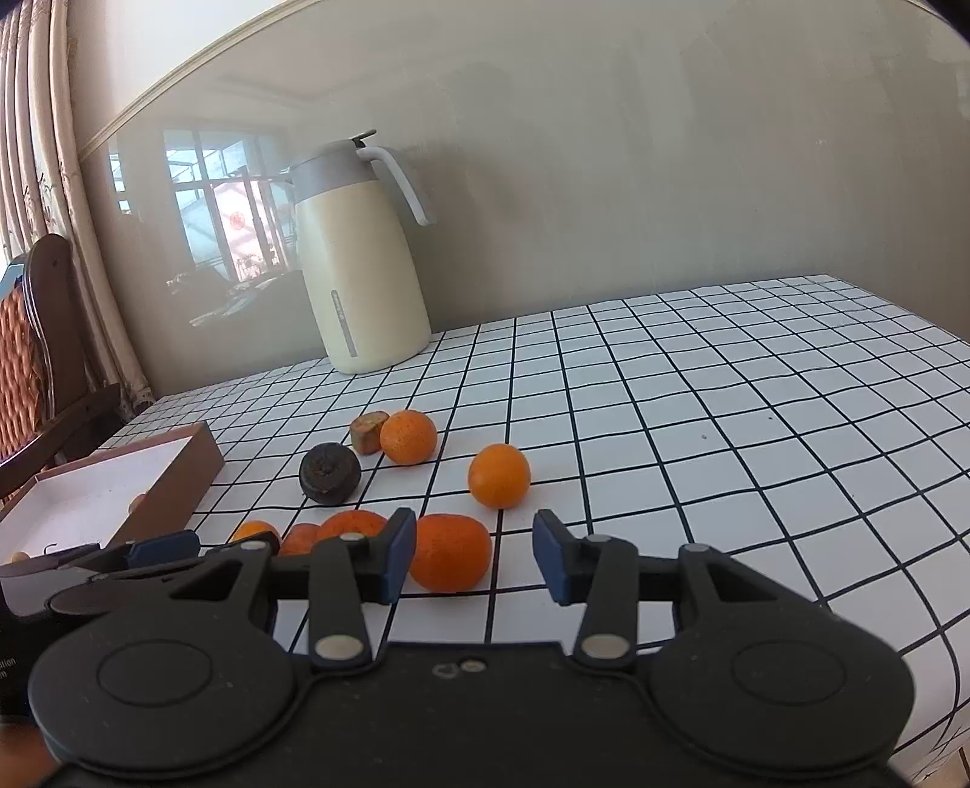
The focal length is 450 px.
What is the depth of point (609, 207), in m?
0.529
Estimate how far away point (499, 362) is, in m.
0.452
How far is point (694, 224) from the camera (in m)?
0.520
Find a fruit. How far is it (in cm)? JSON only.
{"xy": [500, 477], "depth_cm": 23.6}
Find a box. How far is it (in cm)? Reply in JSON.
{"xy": [122, 474], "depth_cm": 37.7}
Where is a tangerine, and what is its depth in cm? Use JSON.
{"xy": [409, 436], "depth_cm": 29.9}
